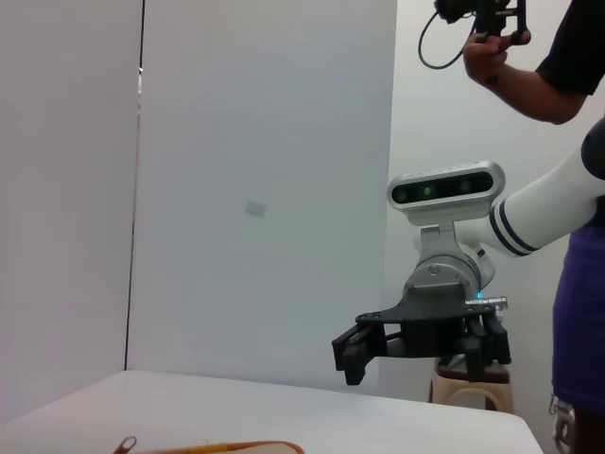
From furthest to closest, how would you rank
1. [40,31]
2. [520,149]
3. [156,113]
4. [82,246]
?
[520,149]
[156,113]
[82,246]
[40,31]

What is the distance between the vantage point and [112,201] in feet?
2.813

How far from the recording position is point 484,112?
76.51 inches

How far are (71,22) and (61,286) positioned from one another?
0.336 meters

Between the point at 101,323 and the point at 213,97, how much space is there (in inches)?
14.97

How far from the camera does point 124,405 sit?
0.745m

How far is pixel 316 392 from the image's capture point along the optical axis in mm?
842

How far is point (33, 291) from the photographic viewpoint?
0.696m

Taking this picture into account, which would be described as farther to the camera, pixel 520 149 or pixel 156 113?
pixel 520 149

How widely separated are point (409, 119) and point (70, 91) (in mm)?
1433

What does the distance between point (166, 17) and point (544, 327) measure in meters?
1.934

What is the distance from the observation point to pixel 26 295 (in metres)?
0.684

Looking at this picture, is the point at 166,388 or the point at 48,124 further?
the point at 166,388

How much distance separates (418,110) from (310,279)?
127.2 cm

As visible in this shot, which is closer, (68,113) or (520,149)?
(68,113)

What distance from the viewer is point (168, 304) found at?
3.001ft

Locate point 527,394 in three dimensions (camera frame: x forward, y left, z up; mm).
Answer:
(2310, -917, -657)

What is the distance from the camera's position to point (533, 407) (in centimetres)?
231.0

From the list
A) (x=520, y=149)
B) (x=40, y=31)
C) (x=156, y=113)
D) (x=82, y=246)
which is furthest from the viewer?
(x=520, y=149)

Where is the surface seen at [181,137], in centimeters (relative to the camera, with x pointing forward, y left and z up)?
(91.0, 18.1, 14.5)

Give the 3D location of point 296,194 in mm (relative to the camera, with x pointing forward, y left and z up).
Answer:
(880, 0, 54)

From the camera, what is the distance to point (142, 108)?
3.016 ft

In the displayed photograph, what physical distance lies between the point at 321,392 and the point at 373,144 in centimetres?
37.4
